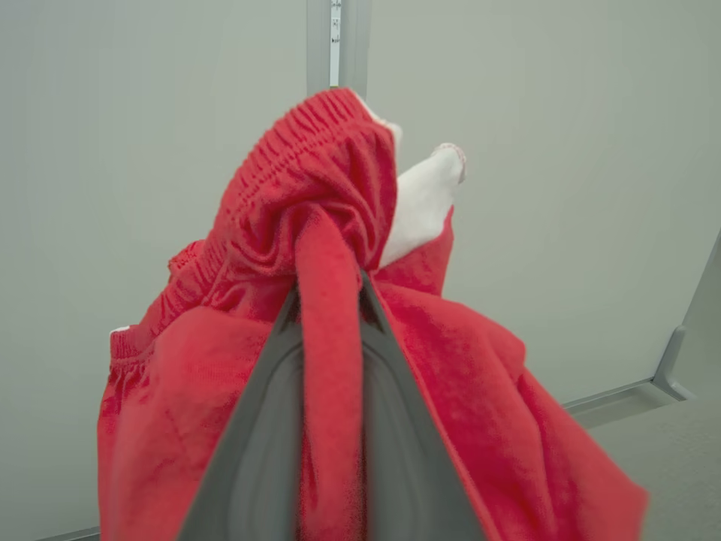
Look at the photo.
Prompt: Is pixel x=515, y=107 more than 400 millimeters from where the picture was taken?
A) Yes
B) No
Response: A

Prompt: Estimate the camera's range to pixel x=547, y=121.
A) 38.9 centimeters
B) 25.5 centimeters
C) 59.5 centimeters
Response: C

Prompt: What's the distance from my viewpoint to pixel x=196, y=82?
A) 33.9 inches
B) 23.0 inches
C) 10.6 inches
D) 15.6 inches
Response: D

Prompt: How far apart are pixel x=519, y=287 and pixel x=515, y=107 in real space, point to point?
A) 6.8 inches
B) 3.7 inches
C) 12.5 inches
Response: C

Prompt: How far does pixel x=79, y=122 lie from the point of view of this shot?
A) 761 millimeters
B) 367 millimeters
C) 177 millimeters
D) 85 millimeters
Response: B

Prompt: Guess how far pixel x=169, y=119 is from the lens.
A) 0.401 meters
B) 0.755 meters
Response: A

